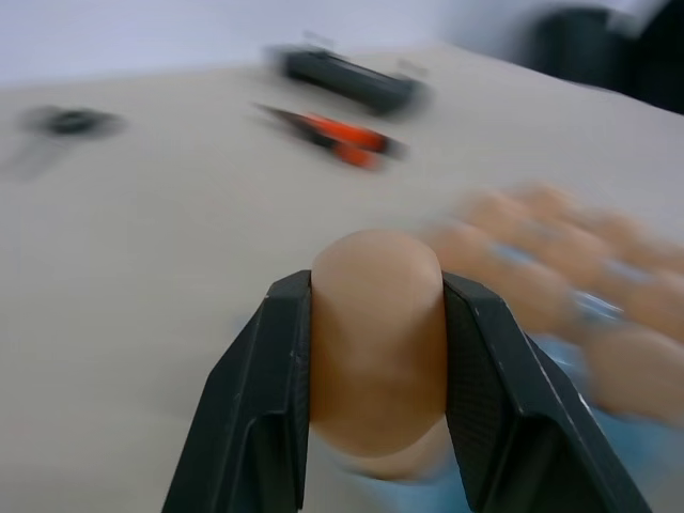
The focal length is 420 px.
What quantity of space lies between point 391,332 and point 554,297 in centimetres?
15.8

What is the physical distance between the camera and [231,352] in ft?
0.229

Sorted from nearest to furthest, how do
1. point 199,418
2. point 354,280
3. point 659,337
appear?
point 199,418, point 354,280, point 659,337

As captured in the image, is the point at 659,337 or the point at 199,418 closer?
the point at 199,418

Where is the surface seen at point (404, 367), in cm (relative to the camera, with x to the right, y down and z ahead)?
(1.2, 2.1, 8.2)

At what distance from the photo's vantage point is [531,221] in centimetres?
27.5

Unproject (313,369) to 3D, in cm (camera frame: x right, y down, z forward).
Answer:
(-0.6, 2.3, 8.5)

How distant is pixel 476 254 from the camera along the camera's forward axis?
9.03 inches

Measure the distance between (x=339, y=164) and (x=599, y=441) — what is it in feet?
1.229

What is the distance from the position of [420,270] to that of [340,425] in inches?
1.40

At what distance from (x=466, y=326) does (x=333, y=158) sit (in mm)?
366

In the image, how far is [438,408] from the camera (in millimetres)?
86

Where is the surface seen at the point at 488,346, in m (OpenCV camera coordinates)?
(0.024, 0.014, 0.068)

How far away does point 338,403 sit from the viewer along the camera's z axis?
8.4 cm

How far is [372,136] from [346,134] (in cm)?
2.6

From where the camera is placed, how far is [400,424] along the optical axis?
8.3 cm

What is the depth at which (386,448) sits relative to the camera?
0.085 meters

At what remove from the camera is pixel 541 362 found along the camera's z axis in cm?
6.6

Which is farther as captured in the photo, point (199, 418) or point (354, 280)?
point (354, 280)

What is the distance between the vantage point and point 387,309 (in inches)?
3.30

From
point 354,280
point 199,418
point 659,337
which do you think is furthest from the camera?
point 659,337
